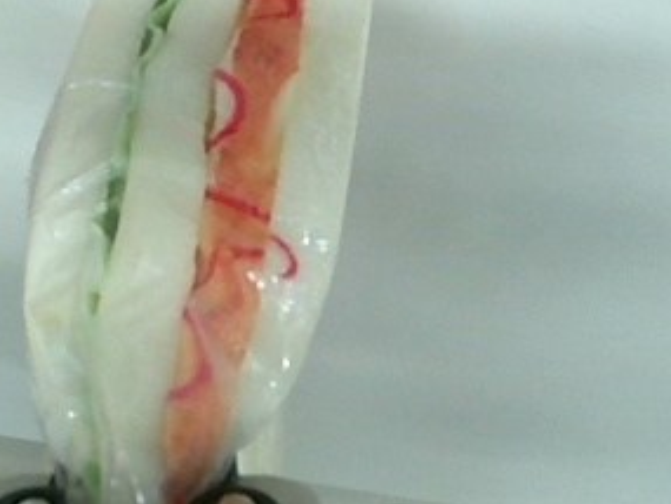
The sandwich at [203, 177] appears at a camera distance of 123 mm.
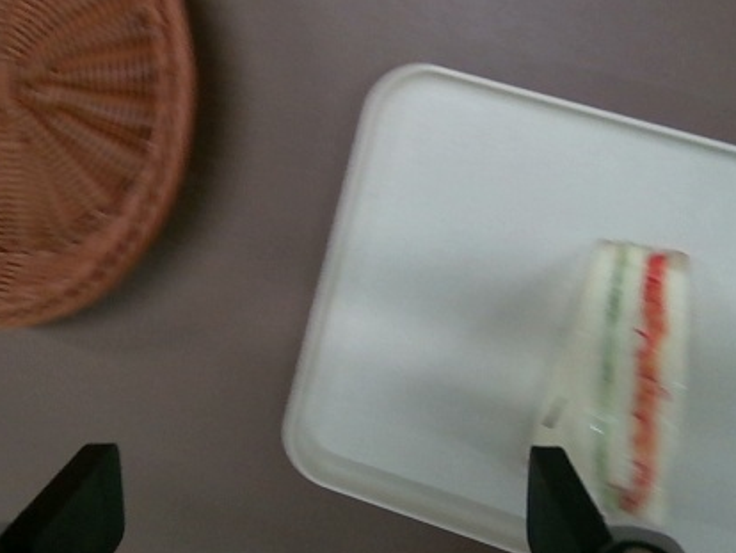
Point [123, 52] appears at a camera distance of 404 mm.
